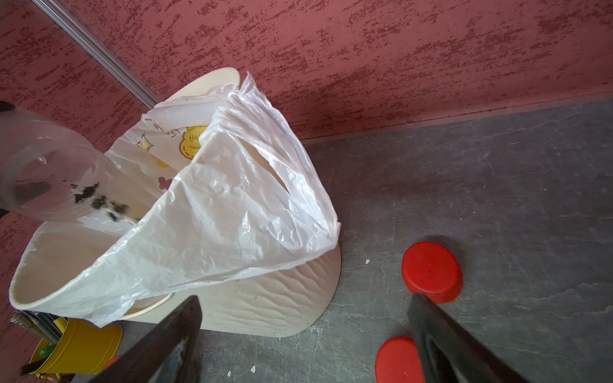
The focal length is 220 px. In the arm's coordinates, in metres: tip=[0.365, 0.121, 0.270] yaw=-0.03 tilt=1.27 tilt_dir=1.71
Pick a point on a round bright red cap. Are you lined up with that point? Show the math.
Round bright red cap: at (431, 267)
Where the gripper would land if lowered straight down: (399, 368)
Error right in the image ~ 0.066 m
Error up in the image ~ 0.092 m
Image right, in the arm's axes = (cos(yaw), sin(yaw)) = (cos(-0.03), sin(-0.03)) = (1.000, -0.030)
Image up, in the arm's axes = (-sin(yaw), cos(yaw)) = (0.030, 1.000)
Move = error right * image right + error up * image up = 0.066 * (1.000, -0.030) + 0.092 * (0.030, 1.000) = (0.069, 0.090) m
New position = tip + move = (0.365, 0.121) + (0.069, 0.090) = (0.434, 0.211) m
Distance to move = sqrt(0.069**2 + 0.090**2) = 0.113 m
Lined up (within 0.02 m)? 0.113 >= 0.02, so no
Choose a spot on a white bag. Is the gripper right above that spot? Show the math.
White bag: at (241, 218)
Where the gripper would land if lowered straight down: (399, 368)
Error right in the image ~ -0.051 m
Error up in the image ~ 0.063 m
Image right, in the arm's axes = (cos(yaw), sin(yaw)) = (cos(-0.03), sin(-0.03)) = (1.000, -0.030)
Image up, in the arm's axes = (-sin(yaw), cos(yaw)) = (0.030, 1.000)
Move = error right * image right + error up * image up = -0.051 * (1.000, -0.030) + 0.063 * (0.030, 1.000) = (-0.049, 0.065) m
New position = tip + move = (0.365, 0.121) + (-0.049, 0.065) = (0.316, 0.186) m
Distance to move = sqrt((-0.049)**2 + 0.065**2) = 0.081 m
Lined up (within 0.02 m)? 0.081 >= 0.02, so no
